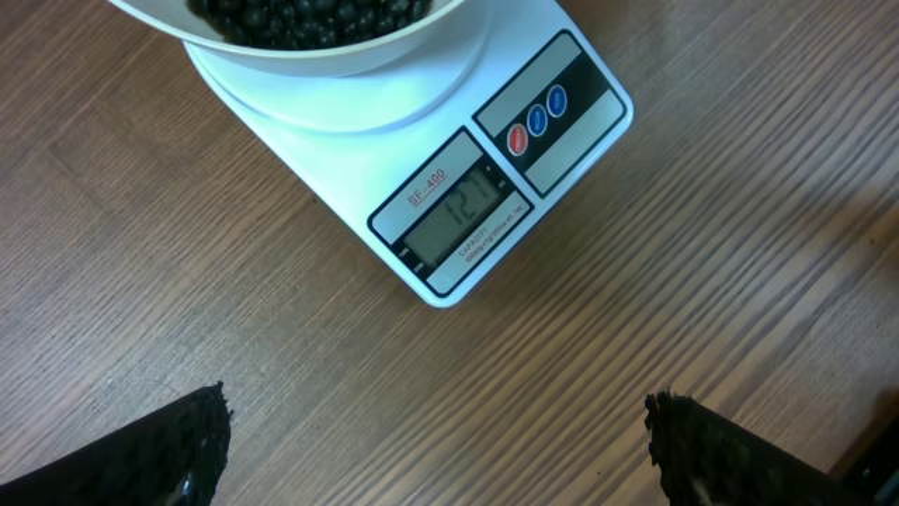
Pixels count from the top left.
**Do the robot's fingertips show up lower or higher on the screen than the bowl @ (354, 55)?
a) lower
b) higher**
a) lower

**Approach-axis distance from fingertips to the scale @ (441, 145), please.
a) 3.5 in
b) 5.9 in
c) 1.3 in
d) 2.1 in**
b) 5.9 in

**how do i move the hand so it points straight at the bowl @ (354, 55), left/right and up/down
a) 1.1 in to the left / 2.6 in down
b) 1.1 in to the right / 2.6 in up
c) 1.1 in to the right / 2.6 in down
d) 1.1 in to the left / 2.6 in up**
d) 1.1 in to the left / 2.6 in up

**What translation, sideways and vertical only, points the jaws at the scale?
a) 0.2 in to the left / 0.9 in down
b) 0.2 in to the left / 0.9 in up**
b) 0.2 in to the left / 0.9 in up

